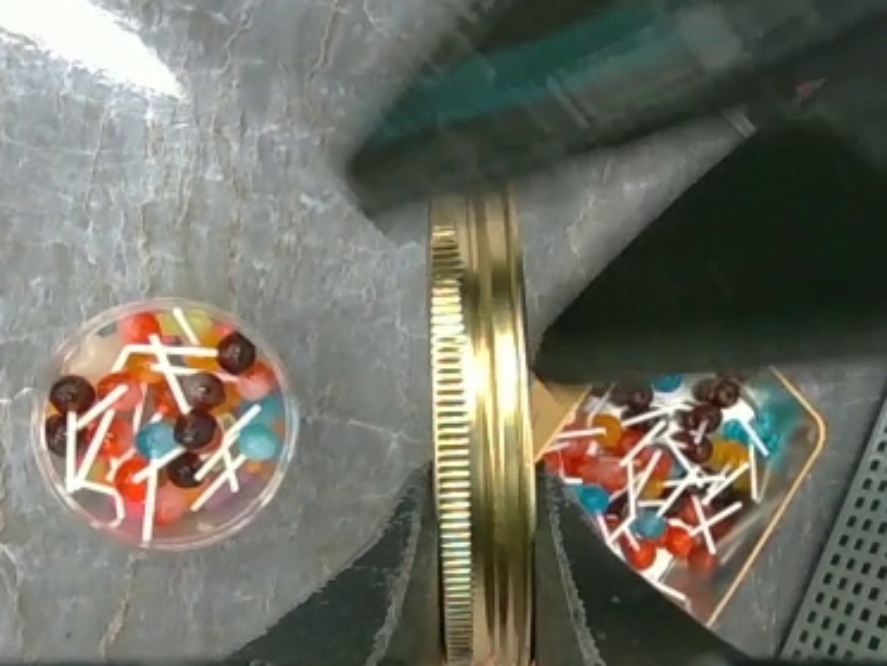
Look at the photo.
camera to the gold lid distance pls
[cm] No need to be exact. Digits only.
12

